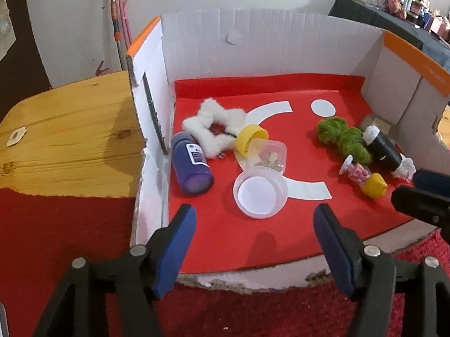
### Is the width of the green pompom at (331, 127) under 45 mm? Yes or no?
Yes.

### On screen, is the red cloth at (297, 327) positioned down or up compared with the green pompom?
Down.

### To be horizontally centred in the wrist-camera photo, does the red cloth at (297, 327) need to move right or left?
Left.

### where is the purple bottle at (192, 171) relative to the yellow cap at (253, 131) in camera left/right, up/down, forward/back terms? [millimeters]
Left: 44 mm, then down: 32 mm, then back: 33 mm.

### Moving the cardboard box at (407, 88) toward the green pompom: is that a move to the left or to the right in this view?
Left.

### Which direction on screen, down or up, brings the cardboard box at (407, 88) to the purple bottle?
Down.

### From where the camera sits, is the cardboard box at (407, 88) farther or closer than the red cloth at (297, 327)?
Farther.

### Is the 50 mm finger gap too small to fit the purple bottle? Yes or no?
No.

